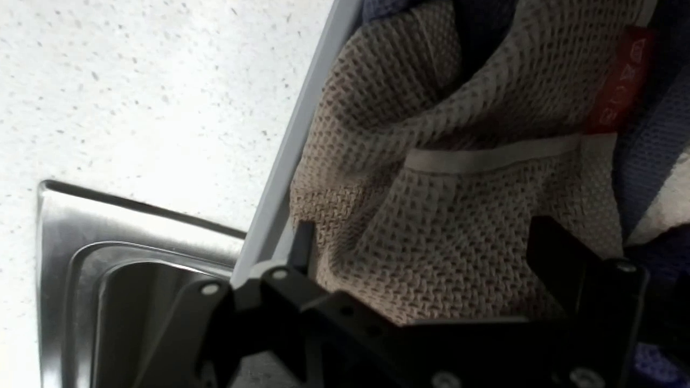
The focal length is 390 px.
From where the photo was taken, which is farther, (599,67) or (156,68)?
(156,68)

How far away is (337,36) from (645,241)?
0.182 meters

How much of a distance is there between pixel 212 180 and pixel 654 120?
0.766 feet

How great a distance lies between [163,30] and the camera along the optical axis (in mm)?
199

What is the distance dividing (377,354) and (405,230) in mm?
85

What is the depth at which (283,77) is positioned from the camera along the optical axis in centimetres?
21.0

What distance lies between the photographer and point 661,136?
0.178 m

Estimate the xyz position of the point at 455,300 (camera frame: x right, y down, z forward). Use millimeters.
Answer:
(43, 44, 158)

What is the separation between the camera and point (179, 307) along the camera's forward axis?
9.8cm

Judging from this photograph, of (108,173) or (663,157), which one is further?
(108,173)

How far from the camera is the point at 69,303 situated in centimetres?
30.0

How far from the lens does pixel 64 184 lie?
0.246 m

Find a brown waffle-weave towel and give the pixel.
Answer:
[458,258]

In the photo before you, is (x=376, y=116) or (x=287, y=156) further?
(x=287, y=156)

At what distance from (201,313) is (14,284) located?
0.291 m

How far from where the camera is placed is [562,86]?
0.522ft

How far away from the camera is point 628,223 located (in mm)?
190

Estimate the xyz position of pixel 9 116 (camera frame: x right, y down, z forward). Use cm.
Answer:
(-19.3, -4.1, 22.4)
